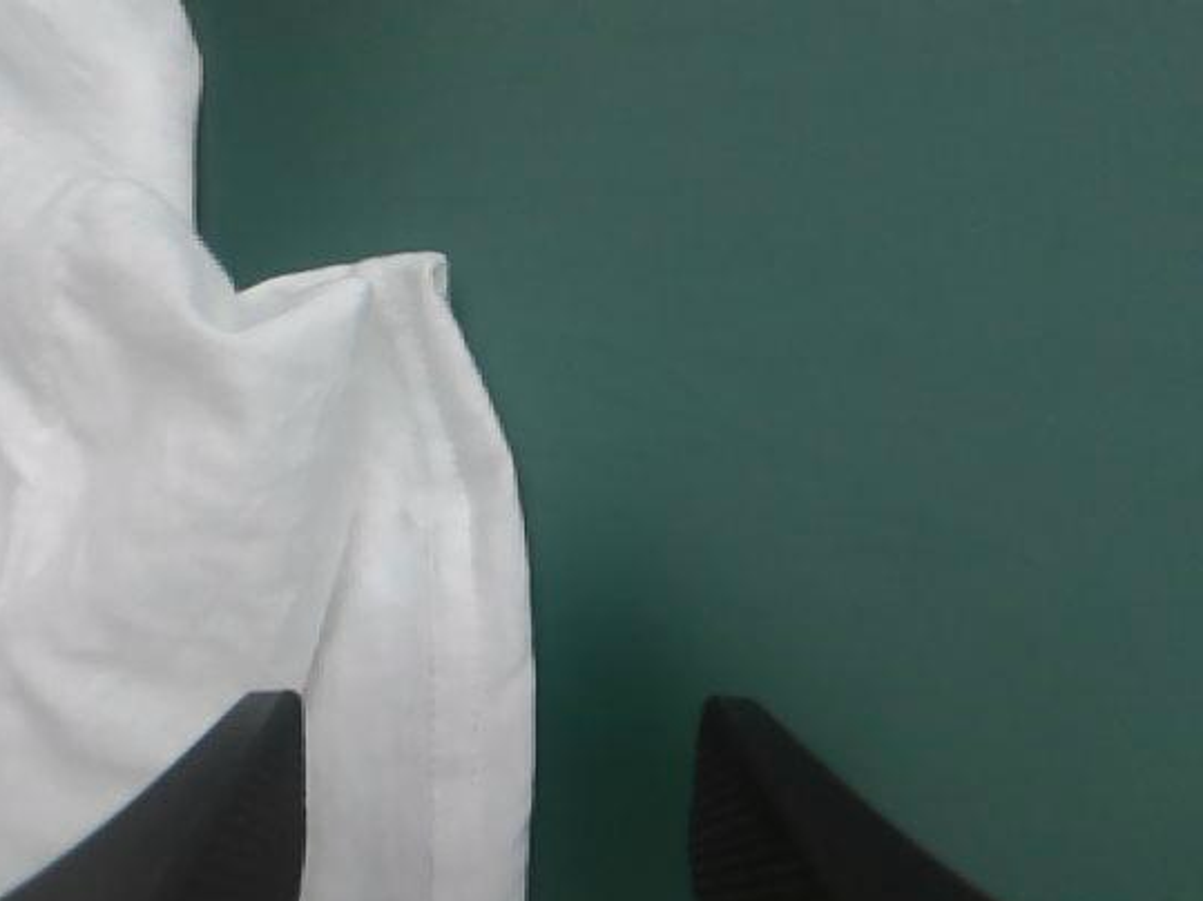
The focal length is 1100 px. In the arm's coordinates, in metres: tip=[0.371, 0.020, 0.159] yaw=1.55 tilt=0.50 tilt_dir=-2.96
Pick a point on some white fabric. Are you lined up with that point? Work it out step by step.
White fabric: pixel (99, 491)
Spot straight below the gripper: (535, 717)
Offset right in the image ≈ -0.085 m
Offset up in the image ≈ 0.040 m
Image right, in the arm's axes = (cos(yaw), sin(yaw)) = (cos(1.55), sin(1.55)) = (0.021, 1.000)
Image up, in the arm's axes = (-sin(yaw), cos(yaw)) = (-1.000, 0.021)
Move = offset right * image right + offset up * image up = -0.085 * (0.021, 1.000) + 0.040 * (-1.000, 0.021) = (-0.042, -0.084) m
Goal = tip + move = (0.371, 0.020) + (-0.042, -0.084) = (0.329, -0.064) m
Distance to move = sqrt((-0.042)^2 + (-0.084)^2) = 0.094 m
Lined up (within 0.02 m)? 0.094 >= 0.02, so no
